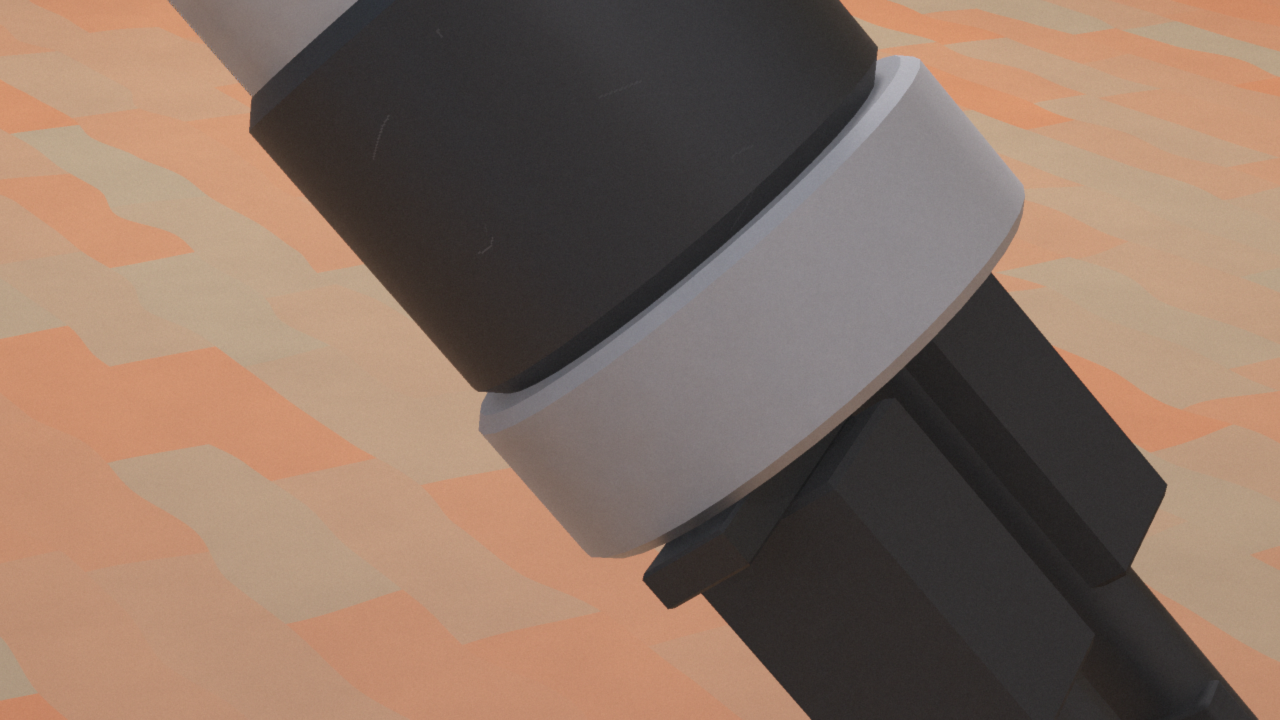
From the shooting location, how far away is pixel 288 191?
1262mm

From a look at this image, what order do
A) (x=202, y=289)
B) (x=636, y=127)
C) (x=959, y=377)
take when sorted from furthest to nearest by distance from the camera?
(x=202, y=289) → (x=959, y=377) → (x=636, y=127)

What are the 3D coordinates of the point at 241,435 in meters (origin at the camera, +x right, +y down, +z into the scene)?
(-0.148, 0.028, 0.973)

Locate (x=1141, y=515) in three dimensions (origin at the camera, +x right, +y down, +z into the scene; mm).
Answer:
(71, 22, 369)

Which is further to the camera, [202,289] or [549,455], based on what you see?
[202,289]

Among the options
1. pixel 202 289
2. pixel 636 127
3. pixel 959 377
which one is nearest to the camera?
pixel 636 127

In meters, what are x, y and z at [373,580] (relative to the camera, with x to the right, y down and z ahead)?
(-0.088, 0.073, 0.859)

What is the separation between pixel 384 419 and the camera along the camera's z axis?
0.991 m

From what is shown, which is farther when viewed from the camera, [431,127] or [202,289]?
[202,289]

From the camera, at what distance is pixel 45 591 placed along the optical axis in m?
0.846

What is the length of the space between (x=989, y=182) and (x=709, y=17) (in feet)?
0.145

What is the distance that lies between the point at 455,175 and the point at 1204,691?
13.2 cm

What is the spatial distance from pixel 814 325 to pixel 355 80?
2.49 inches

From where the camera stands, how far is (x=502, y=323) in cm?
32.8

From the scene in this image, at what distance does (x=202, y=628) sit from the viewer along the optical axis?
2.703 ft

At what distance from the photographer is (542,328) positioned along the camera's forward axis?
32.5 cm

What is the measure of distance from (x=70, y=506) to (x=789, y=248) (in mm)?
635

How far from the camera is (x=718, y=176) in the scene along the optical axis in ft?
1.041

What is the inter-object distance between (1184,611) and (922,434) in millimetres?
531

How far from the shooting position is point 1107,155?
135.2 centimetres

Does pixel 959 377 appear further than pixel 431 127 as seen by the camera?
Yes

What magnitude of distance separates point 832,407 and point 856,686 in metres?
0.044

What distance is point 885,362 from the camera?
1.046ft
